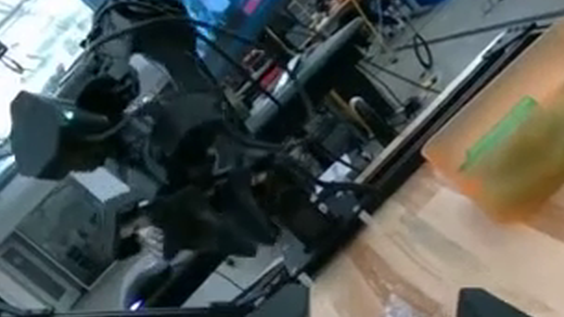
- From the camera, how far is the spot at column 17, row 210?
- Looks like 185.5 in.
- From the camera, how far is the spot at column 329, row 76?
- Looks like 49.6 in.
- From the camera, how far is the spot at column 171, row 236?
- Looks like 20.2 in.
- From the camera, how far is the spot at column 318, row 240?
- Looks like 29.7 in.
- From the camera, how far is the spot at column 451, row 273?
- Looks like 19.5 in.
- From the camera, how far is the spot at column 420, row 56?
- Looks like 158.8 in.
